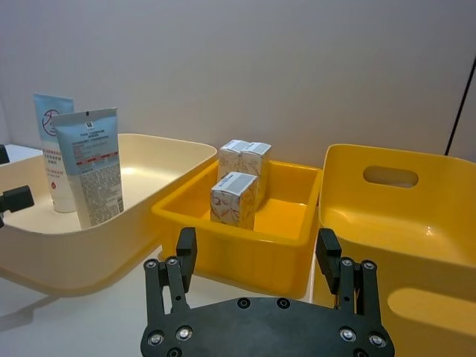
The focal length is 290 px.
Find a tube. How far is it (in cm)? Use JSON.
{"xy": [86, 134], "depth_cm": 31.7}
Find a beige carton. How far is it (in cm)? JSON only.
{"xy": [233, 195], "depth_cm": 30.9}
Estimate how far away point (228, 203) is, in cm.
31.4
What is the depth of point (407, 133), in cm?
43.9
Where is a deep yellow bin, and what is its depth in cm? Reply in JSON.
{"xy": [266, 259], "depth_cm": 30.4}
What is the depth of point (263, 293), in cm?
32.0
